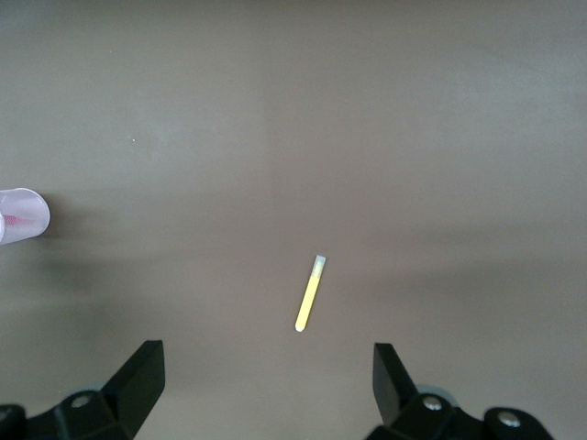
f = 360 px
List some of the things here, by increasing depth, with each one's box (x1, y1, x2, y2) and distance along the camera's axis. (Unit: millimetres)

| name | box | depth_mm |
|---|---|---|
| white plastic cup | [0, 188, 50, 245] | 521 |
| yellow marker | [295, 255, 327, 332] | 584 |

